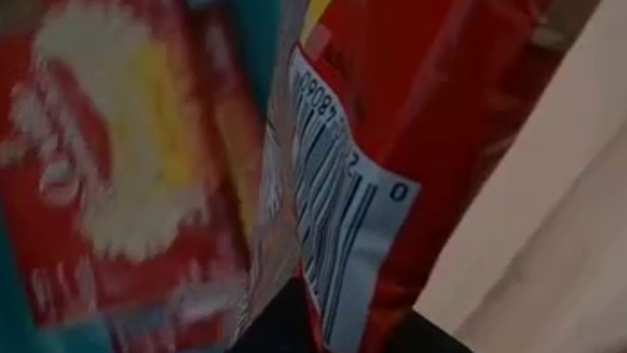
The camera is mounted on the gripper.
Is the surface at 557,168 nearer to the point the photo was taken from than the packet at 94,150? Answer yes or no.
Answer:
no
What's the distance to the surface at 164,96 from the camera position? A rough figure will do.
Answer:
25 cm
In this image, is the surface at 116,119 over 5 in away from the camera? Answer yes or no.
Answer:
yes
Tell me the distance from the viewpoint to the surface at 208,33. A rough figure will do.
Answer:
25 cm
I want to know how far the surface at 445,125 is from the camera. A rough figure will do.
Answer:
7 cm
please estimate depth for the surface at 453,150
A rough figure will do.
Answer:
7 cm
